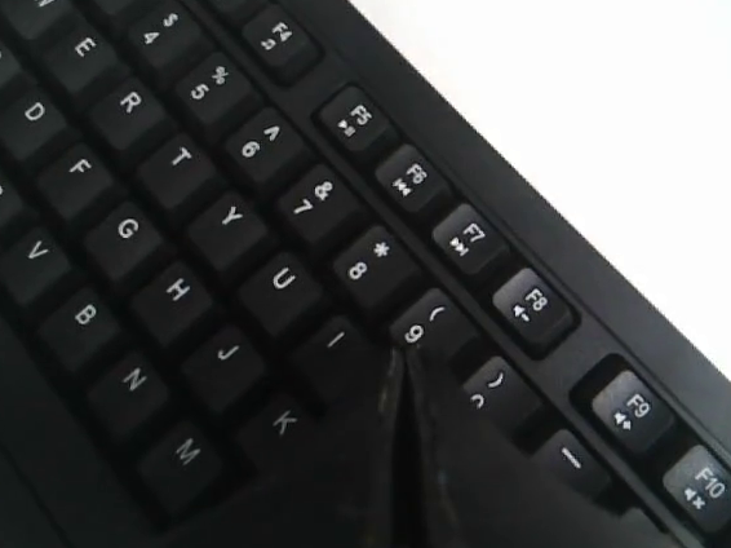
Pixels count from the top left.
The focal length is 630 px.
| the keyboard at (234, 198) depth estimate | 0.145 metres |
| the keyboard L/R of the gripper | left |
| tool-frame up/down offset to the keyboard | 0.034 metres up |
